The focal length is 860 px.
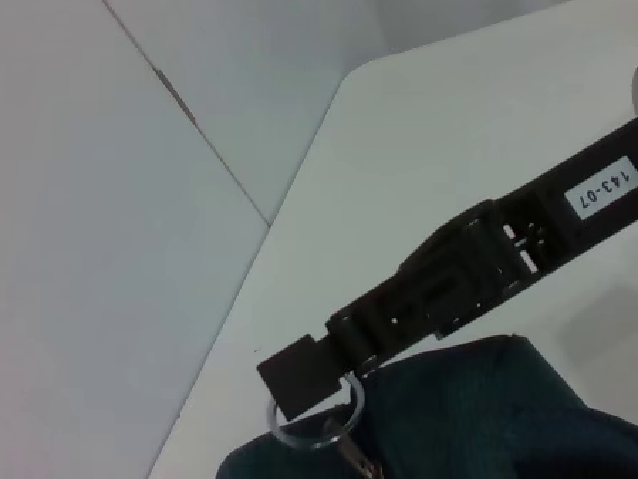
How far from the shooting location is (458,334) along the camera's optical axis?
1.569ft

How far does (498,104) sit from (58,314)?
1.102ft

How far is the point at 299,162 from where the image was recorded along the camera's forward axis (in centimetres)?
68.8

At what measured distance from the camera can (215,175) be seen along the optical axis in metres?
0.598

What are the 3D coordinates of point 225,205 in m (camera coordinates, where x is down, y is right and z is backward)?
(-0.024, -0.065, -0.603)

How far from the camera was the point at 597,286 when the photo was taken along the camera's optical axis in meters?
0.458

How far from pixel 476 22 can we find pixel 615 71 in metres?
0.485

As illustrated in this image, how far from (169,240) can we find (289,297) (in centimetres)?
8.8

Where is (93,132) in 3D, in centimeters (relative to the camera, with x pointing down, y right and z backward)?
(-6.2, -13.2, -51.0)

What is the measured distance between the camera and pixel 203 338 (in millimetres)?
570

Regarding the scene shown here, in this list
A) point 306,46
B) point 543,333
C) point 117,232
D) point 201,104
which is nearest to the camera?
point 543,333

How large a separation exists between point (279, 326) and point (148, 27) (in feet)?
0.691

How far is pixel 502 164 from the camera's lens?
0.569 m

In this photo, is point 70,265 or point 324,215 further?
point 324,215

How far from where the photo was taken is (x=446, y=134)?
0.625 m

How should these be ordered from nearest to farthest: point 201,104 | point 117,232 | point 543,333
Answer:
point 543,333 < point 117,232 < point 201,104

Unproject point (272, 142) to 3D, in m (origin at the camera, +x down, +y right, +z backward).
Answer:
(-0.074, -0.036, -0.660)

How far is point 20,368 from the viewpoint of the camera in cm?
45.0

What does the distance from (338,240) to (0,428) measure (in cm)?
25.2

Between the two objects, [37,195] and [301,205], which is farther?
[301,205]

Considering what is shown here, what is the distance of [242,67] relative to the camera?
0.640 metres

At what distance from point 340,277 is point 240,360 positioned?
0.083 m
